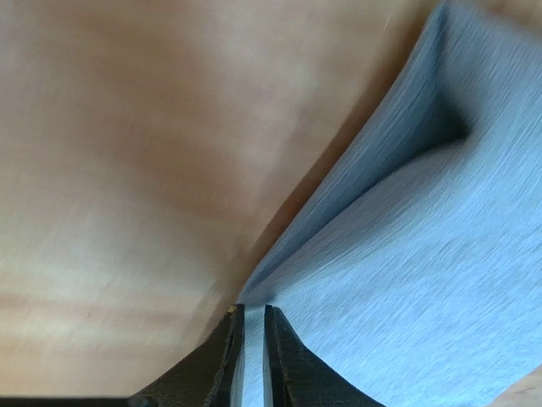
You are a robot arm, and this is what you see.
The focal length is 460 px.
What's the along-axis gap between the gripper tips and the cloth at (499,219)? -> 3 cm.
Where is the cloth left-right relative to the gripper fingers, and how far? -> 8 cm to the right.
